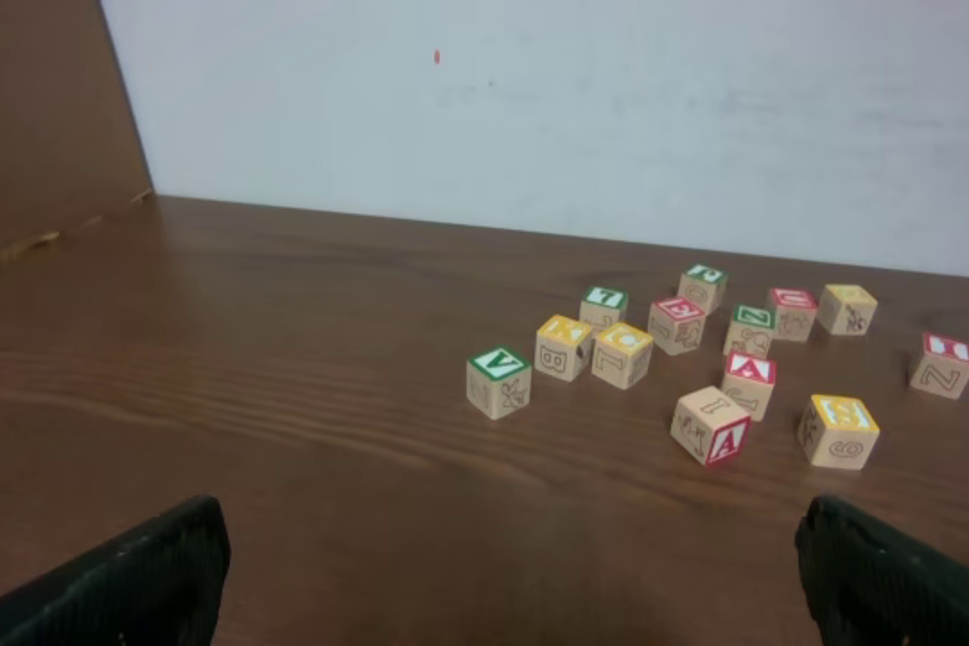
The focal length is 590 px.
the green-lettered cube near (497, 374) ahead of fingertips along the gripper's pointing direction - 236 millimeters.
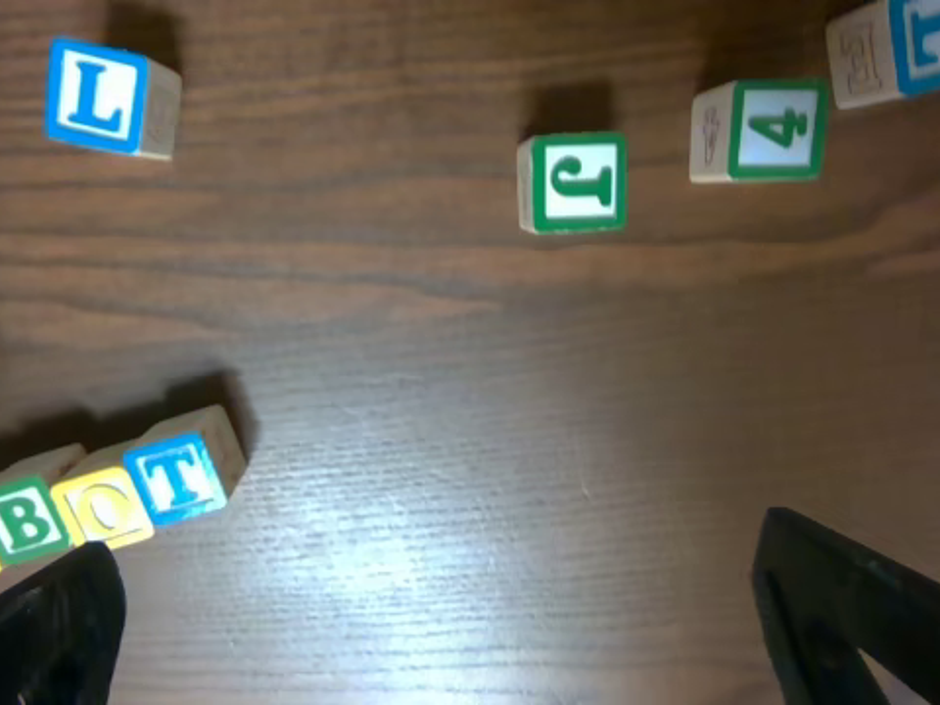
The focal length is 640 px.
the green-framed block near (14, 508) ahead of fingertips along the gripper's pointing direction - 106 millimeters.
